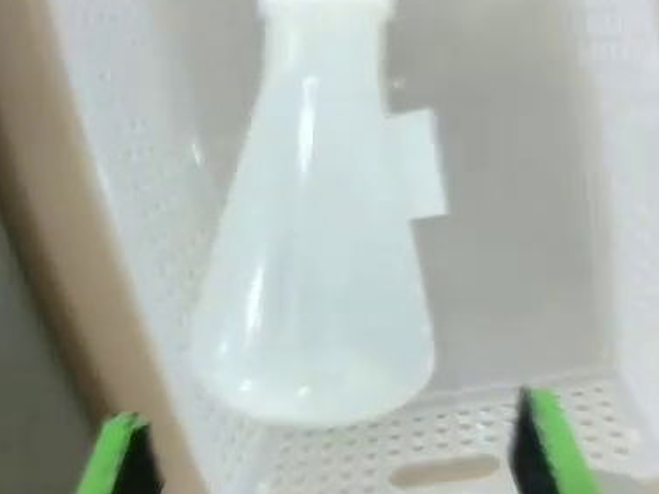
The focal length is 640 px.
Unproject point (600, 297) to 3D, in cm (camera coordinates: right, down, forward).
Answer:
(13.8, 2.5, 30.5)

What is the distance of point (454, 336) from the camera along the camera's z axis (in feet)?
1.058

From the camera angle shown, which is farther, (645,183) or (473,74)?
(473,74)

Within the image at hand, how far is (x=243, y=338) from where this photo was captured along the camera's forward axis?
24.5cm

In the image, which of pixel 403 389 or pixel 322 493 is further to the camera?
pixel 322 493

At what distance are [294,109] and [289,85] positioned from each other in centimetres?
1.0

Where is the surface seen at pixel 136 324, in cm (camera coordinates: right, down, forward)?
(-10.6, 4.2, 33.9)

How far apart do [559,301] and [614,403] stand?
6.1cm

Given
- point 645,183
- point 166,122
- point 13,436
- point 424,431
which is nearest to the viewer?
point 645,183

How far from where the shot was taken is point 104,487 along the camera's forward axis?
106 millimetres

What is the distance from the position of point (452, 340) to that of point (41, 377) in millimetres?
245

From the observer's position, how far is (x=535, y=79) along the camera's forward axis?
27.3cm

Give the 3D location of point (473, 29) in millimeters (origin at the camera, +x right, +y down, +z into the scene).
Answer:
(64, -98, 270)

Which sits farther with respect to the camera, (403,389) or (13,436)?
(13,436)

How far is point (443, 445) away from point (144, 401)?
174 mm

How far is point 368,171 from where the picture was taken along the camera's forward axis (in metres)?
0.242

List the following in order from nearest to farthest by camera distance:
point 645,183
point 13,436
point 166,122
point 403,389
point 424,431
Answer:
point 645,183, point 403,389, point 166,122, point 424,431, point 13,436

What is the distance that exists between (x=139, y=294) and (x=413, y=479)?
16.5cm

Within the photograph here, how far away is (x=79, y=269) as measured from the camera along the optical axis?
0.332m

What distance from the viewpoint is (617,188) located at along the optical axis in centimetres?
26.7

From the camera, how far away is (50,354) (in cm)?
35.0

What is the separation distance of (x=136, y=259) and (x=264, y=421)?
0.275 feet

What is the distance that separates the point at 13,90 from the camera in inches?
11.91
